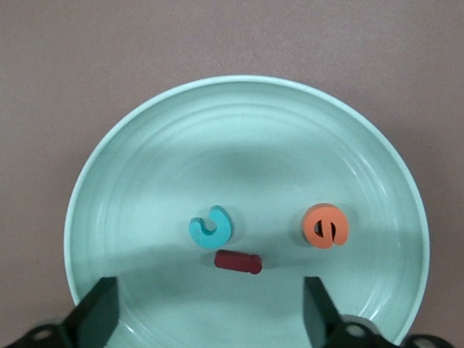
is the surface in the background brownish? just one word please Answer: yes
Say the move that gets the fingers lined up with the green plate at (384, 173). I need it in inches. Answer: right 3.6 inches, up 2.1 inches
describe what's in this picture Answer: a pale mint plate on a brownish surface holds a few small colourful pieces, with dark gripper fingers reaching in from the bottom.
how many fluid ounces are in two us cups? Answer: there are 16 fluid ounces in two us cups.
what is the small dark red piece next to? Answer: it's next to the blue curved piece.
